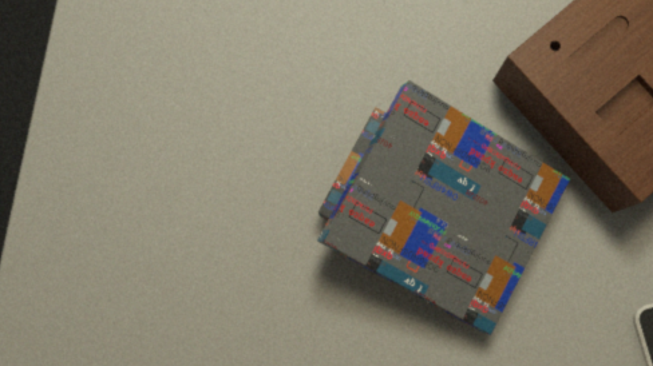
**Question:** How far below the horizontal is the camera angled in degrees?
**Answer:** Around 80 degrees

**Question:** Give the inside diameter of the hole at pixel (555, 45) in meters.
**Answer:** Around 0.008 metres

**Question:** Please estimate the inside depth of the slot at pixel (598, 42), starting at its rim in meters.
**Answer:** Around 0.003 metres

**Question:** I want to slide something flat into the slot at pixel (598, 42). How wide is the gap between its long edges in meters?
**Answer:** Around 0.011 metres

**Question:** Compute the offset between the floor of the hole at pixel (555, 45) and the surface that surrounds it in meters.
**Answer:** Around 0.011 metres

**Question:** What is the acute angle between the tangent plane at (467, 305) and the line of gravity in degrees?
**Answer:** Around 76 degrees

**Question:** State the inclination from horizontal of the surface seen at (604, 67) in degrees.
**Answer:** Around 0 degrees

